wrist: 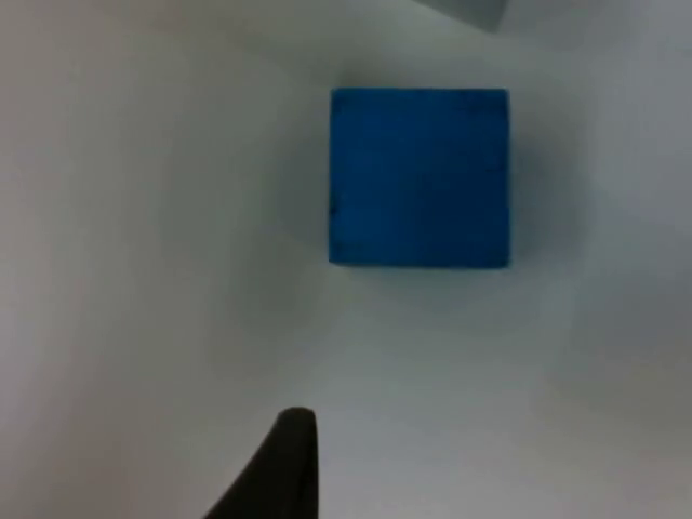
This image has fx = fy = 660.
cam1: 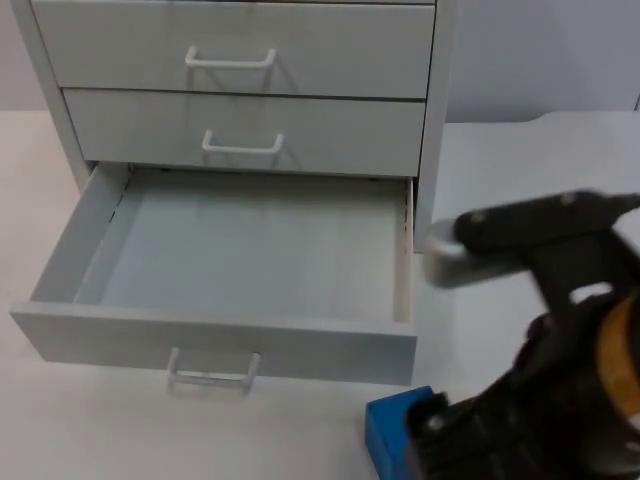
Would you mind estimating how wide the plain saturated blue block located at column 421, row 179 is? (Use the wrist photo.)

It measures about 48 millimeters.

